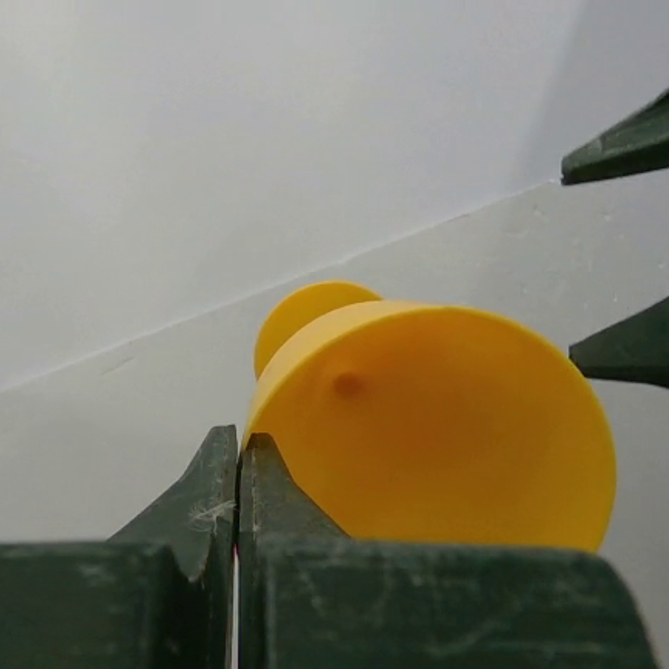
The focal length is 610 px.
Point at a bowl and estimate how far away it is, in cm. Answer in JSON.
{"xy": [431, 425], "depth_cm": 16.5}
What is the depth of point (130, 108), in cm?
49.1
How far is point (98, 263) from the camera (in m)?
0.476
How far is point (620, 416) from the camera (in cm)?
51.7
